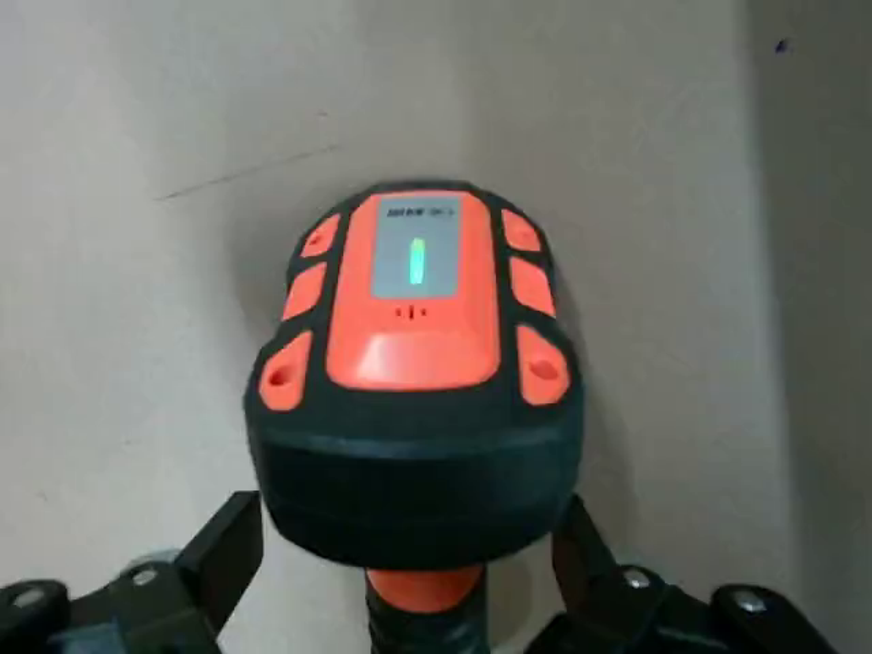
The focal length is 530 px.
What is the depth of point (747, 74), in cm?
15.9
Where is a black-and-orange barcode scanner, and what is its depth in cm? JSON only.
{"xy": [413, 395], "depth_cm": 9.5}
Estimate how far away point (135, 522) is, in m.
0.203
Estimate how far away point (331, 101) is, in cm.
16.2
